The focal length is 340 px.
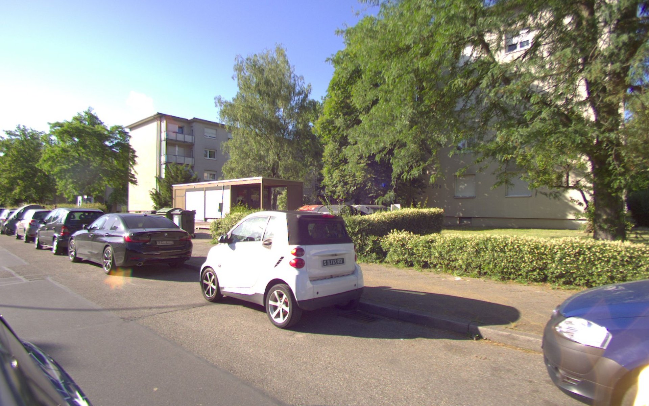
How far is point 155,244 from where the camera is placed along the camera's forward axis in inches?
314

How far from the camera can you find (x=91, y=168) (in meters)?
38.7

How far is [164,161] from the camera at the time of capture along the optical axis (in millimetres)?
38898

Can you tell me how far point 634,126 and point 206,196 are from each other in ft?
71.8

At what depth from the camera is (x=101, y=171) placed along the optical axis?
113 ft

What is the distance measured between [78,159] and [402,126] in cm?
3705

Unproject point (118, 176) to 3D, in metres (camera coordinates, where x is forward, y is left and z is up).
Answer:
(35.29, 21.02, 2.54)

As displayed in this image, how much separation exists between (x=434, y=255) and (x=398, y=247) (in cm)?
98

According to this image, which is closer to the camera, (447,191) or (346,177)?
(346,177)

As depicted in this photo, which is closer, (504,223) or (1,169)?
(504,223)

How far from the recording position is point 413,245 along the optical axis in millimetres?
8030

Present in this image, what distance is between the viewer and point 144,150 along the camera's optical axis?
4224 cm

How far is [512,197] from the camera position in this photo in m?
19.7

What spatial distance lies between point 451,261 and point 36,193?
250ft

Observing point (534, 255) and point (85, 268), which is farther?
point (85, 268)

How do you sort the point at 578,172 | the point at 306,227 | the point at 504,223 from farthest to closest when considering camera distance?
1. the point at 504,223
2. the point at 578,172
3. the point at 306,227

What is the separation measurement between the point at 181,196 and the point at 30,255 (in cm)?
1469

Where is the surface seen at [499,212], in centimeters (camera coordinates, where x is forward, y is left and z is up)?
(2011, -1071, -60)

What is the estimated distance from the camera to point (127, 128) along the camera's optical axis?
44558 mm

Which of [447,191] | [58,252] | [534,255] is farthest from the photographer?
[447,191]

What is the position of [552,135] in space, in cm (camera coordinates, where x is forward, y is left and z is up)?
(782, -540, 149)

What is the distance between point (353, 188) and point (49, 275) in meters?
15.3

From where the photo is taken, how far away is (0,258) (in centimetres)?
1047
